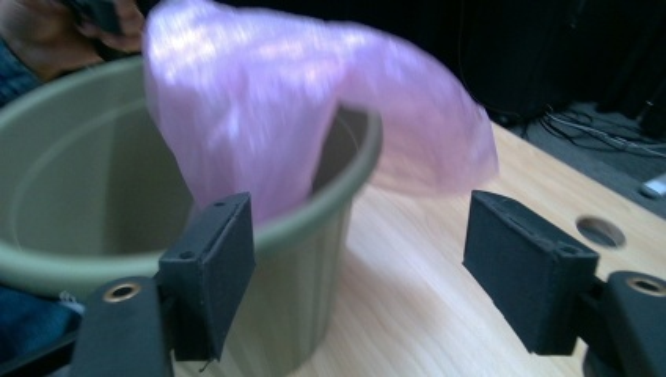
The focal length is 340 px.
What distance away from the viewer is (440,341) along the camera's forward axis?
0.296m

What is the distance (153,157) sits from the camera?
0.277m

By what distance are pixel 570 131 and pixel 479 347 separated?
1.897 m

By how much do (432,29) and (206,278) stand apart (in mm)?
1778

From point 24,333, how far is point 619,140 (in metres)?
2.226

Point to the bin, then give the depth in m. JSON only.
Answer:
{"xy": [157, 226], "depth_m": 0.289}

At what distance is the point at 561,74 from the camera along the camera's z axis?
5.386 feet

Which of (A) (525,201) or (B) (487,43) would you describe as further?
(B) (487,43)

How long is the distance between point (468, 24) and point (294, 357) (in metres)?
1.680

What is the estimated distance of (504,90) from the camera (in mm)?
1617

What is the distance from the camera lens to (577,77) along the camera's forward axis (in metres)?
1.746

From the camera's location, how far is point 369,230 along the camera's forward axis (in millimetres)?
393

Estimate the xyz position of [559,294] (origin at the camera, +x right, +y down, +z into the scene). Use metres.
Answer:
(0.045, 0.021, 0.067)

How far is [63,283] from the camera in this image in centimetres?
12.4

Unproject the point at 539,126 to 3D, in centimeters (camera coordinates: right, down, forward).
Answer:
(109.7, -32.8, 179.7)

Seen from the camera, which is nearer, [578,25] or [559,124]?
[578,25]

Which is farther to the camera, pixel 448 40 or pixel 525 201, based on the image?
pixel 448 40

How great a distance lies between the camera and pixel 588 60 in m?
1.694

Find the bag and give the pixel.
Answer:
[305, 117]
